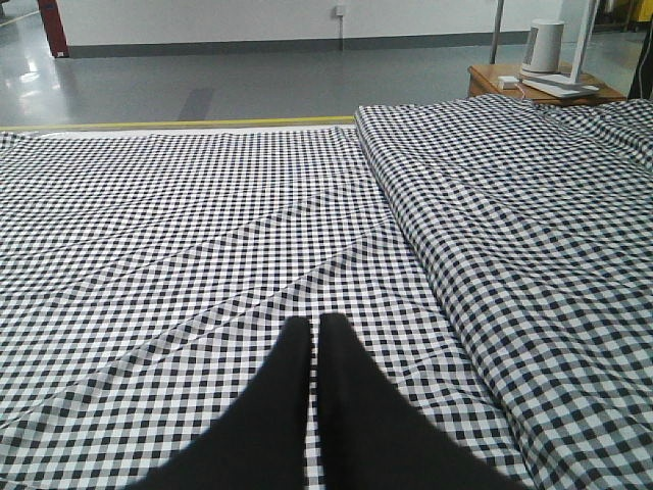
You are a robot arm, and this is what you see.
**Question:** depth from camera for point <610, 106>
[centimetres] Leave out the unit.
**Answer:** 146.0

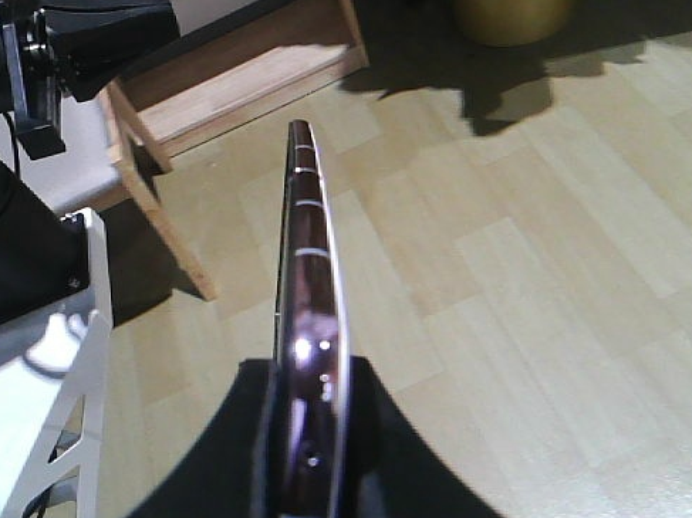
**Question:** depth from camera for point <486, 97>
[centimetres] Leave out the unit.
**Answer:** 164.6

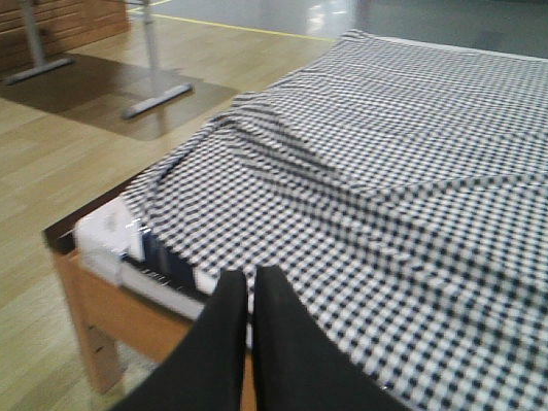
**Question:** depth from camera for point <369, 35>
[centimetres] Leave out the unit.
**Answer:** 187.0

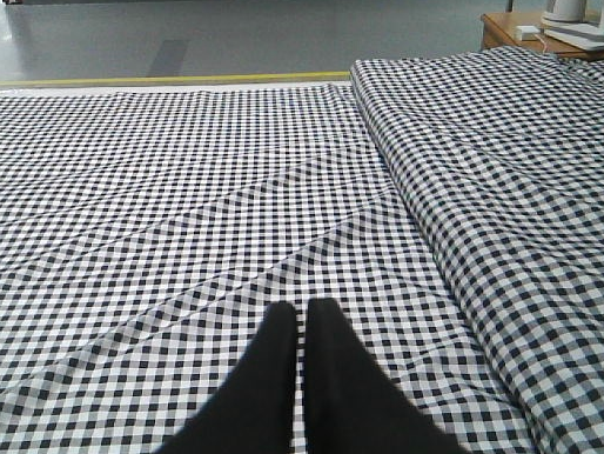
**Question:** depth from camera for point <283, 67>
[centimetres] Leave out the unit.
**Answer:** 323.0

